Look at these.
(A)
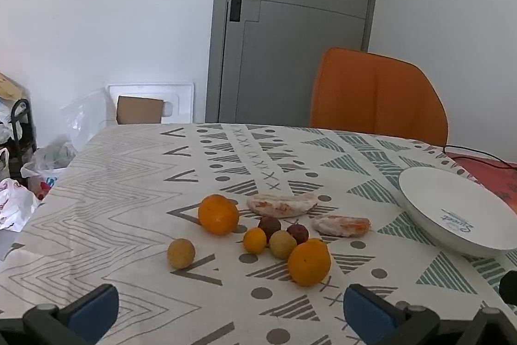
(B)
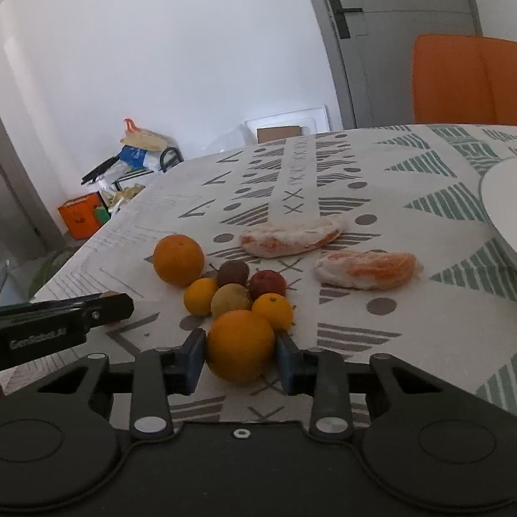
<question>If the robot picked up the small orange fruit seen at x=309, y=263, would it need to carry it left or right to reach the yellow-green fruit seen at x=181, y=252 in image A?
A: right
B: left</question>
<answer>B: left</answer>
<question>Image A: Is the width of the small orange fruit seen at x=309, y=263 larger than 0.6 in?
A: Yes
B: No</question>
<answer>A: Yes</answer>
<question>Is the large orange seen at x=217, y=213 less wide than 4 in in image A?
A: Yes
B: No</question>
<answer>A: Yes</answer>
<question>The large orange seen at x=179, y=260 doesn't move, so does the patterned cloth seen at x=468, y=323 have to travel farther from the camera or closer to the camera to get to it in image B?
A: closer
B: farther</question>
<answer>B: farther</answer>
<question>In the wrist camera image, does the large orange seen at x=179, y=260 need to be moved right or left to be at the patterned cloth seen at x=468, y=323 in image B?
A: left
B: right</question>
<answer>B: right</answer>
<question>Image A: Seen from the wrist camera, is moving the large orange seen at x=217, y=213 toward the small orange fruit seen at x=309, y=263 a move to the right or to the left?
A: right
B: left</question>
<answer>A: right</answer>
